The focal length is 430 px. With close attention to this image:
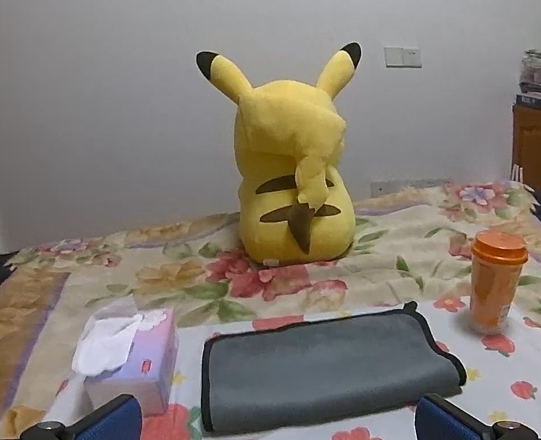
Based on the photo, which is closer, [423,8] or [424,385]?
[424,385]

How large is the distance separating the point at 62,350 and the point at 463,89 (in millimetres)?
1915

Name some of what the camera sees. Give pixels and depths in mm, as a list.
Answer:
- yellow plush toy (295,162): 798 mm
- pink tissue box (132,356): 459 mm
- orange lidded cup (495,282): 507 mm

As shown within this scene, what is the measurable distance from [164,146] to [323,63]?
758 mm

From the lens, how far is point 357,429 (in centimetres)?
40.2

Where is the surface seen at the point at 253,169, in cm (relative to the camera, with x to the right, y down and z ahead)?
(-3.4, -10.2, 85.5)

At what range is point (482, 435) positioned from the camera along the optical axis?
3.43 inches

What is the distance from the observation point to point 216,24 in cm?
164.3

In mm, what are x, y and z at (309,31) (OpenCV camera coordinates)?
(157, -810, 1688)

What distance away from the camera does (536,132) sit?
66.33 inches

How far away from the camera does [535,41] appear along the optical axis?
1.72 m

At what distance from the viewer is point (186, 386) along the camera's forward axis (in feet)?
1.62

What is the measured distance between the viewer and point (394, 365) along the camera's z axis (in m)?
0.47

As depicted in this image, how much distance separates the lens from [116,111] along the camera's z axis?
1702 mm

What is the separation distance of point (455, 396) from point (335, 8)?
5.461 feet

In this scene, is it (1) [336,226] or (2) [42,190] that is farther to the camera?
(2) [42,190]

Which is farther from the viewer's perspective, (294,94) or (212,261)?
(212,261)

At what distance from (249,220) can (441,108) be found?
139.5cm
